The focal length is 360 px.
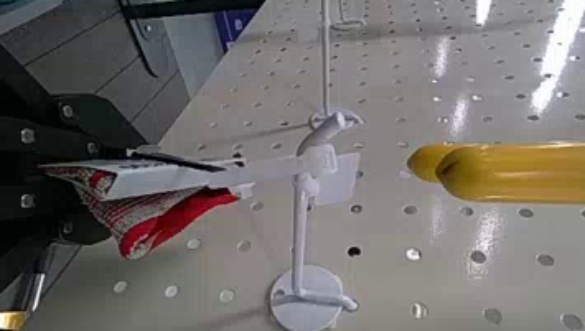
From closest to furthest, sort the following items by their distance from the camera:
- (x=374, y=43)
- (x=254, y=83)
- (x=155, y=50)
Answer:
(x=254, y=83) < (x=374, y=43) < (x=155, y=50)

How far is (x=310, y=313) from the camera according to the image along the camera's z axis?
6.00 inches

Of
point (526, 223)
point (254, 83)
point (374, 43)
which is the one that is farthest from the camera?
point (374, 43)

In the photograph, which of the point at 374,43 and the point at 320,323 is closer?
the point at 320,323

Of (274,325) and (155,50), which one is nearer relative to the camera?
(274,325)

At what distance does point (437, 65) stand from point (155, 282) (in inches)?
11.08

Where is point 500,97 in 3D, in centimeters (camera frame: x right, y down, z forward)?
(15.5, -5.0, 26.2)

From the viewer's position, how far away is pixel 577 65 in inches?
11.07

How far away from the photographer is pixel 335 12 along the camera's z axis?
0.464 m

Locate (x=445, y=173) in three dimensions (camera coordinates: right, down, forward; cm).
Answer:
(3.1, 0.2, 7.2)

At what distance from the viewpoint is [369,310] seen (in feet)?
0.503

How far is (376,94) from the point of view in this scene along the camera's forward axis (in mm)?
290

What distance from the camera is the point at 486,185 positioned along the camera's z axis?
0.222ft

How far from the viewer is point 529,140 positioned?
22.1cm

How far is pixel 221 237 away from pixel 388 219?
0.299ft

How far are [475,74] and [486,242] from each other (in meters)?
0.176

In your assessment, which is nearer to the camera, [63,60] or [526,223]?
[526,223]

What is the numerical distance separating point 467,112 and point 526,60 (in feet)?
0.330

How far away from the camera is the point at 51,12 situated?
50.1cm

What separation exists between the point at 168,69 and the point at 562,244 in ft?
2.560

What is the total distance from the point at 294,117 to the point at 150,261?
14.8cm

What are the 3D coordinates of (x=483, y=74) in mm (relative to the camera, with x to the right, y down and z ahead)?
(157, -75, 290)

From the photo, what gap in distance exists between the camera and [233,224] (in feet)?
0.667
